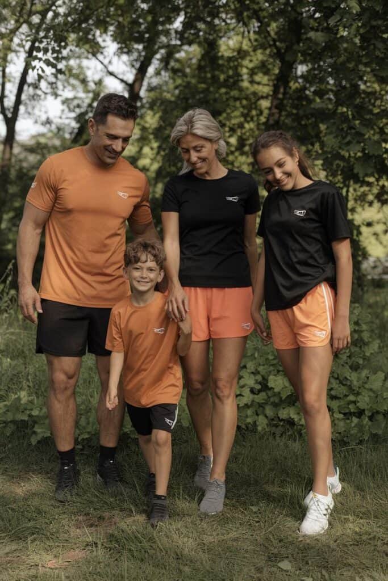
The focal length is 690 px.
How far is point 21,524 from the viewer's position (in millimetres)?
3732

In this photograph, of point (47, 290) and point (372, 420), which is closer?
point (47, 290)

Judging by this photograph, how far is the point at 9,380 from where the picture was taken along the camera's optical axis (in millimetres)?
5805

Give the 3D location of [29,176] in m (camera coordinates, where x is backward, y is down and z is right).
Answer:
(-12.23, -2.01, -2.90)

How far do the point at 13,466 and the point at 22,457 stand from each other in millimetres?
136

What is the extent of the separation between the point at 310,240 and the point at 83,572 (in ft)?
6.39

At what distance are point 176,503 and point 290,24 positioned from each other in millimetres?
6656

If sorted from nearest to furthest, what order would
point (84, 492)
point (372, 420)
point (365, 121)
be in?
1. point (84, 492)
2. point (372, 420)
3. point (365, 121)

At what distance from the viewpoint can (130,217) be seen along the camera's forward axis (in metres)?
4.34

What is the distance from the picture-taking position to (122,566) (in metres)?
3.23

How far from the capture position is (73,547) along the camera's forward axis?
11.4 feet

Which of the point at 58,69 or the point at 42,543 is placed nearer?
the point at 42,543

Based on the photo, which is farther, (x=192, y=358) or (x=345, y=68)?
(x=345, y=68)

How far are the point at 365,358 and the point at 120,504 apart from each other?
2.67m

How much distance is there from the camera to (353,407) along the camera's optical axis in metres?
5.18

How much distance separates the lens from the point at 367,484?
4086 millimetres

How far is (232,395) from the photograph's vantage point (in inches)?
157

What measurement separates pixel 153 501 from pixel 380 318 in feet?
17.8

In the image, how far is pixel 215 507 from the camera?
12.5ft

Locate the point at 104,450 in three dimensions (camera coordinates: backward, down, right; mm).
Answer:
(-4297, 991, -553)

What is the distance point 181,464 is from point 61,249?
5.29 feet

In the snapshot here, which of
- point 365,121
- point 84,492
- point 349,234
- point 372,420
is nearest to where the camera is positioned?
point 349,234

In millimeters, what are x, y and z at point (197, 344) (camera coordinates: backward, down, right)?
(-3979, 311, 23)
